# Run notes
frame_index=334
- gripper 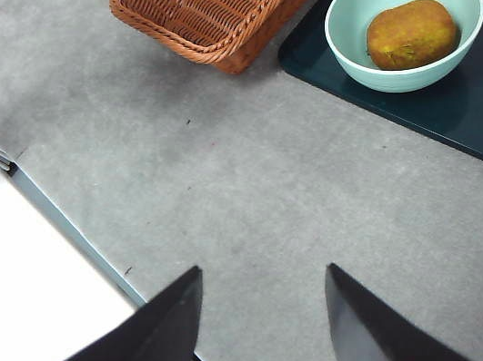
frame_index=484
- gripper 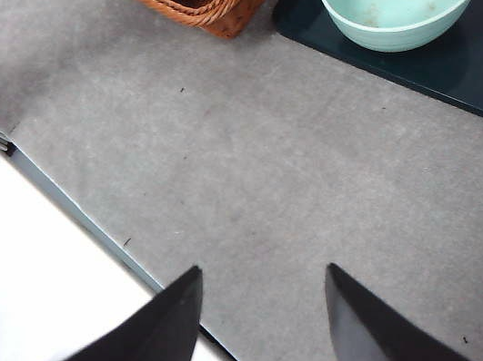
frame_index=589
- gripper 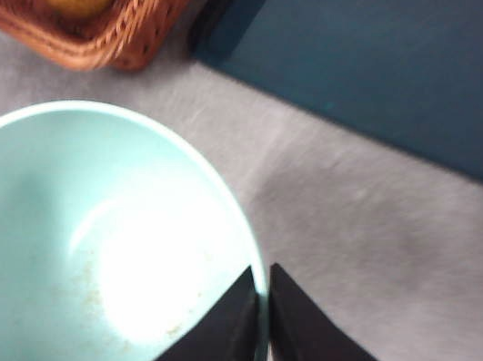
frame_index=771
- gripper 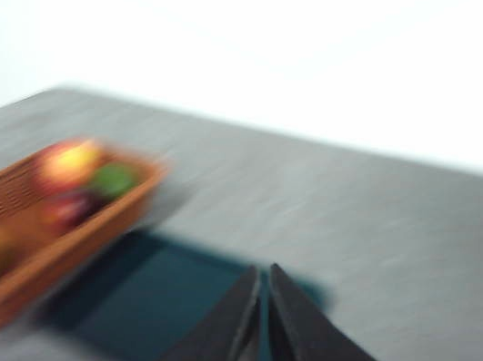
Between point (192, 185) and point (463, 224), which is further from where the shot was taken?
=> Point (192, 185).
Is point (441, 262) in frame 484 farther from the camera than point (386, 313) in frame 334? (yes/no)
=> Yes.
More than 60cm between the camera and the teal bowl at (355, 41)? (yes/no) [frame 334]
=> No.
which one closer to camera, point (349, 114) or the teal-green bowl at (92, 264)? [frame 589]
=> The teal-green bowl at (92, 264).
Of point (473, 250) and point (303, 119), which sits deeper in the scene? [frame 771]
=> Point (303, 119).
